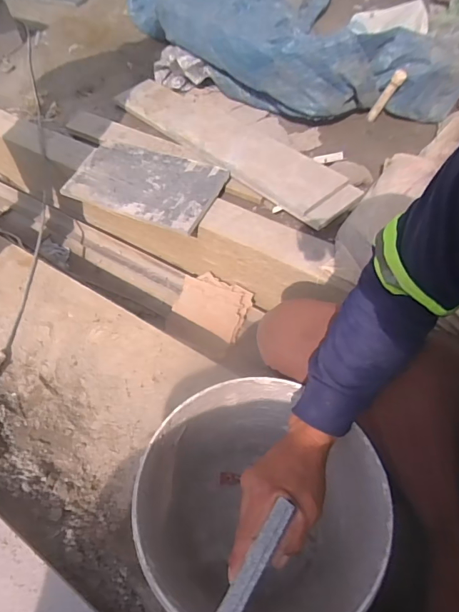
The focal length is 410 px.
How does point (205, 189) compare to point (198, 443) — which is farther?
point (205, 189)

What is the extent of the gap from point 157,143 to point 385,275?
1.056 meters

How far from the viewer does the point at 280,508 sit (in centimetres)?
41.9

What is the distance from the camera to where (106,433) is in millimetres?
831

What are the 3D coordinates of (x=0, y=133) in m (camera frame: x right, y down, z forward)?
(-0.801, -0.599, 1.384)

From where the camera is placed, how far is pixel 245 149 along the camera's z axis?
120.1 centimetres

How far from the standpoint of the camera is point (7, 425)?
0.800 meters

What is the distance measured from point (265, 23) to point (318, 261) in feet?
2.995

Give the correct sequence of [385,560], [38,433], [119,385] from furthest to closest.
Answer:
1. [119,385]
2. [38,433]
3. [385,560]

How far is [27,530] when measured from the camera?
0.665m

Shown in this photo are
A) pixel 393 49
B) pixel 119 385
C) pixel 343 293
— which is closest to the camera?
pixel 119 385

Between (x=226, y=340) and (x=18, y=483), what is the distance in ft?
2.006

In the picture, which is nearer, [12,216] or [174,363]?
[174,363]

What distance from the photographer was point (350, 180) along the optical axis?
114.0 centimetres

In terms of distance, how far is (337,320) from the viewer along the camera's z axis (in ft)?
1.706

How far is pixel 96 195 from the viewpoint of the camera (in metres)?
1.138

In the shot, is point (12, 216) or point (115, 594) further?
point (12, 216)

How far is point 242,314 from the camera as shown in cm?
116.0

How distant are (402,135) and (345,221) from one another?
18.46 inches

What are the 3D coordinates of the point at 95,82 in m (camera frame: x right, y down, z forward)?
(-0.511, -0.837, 1.542)

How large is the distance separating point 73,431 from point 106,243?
722 mm

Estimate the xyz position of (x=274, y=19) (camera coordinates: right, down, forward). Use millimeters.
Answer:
(144, -970, 1473)

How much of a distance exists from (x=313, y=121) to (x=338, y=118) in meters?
0.085
